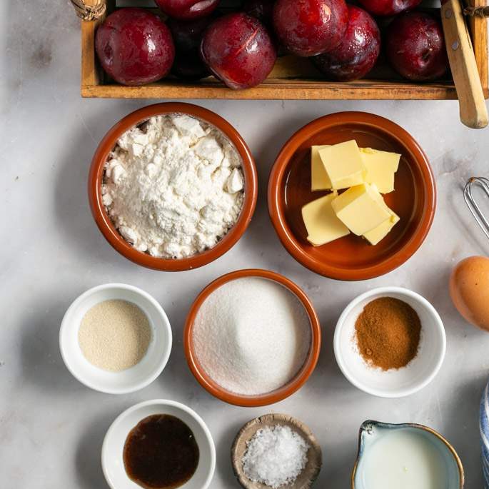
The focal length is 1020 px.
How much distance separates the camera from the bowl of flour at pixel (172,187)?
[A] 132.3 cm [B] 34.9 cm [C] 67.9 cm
C
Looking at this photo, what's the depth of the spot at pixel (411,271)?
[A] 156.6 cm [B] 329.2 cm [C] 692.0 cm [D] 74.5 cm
D
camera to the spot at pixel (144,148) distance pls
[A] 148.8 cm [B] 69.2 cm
B
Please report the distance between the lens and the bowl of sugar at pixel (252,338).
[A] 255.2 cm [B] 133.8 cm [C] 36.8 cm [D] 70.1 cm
D
